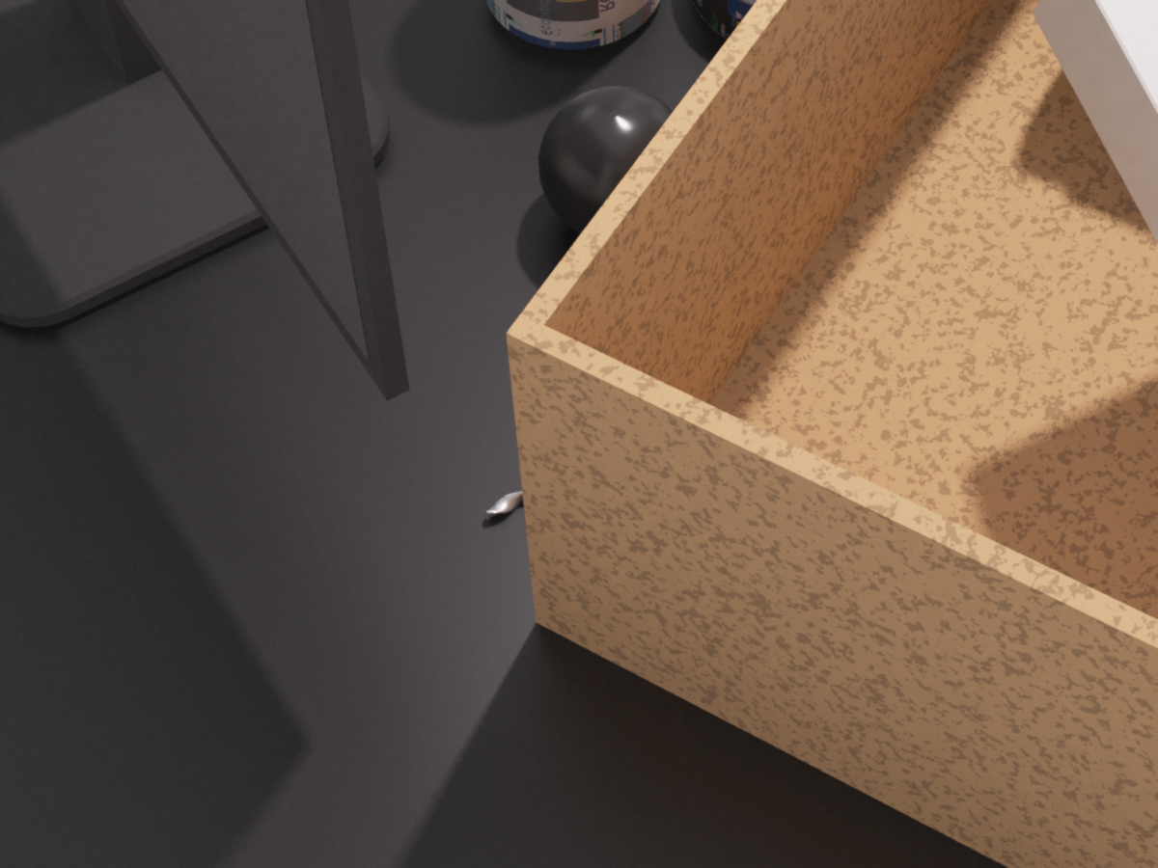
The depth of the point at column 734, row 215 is 36.7 in.
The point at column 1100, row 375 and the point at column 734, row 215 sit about 6.3 in from each other.
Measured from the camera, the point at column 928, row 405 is 39.3 in away.
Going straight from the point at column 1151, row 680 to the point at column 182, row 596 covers 14.0 in.
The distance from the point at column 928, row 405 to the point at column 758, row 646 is 6.1 in.
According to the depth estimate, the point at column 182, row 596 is 38.2 in from the camera.
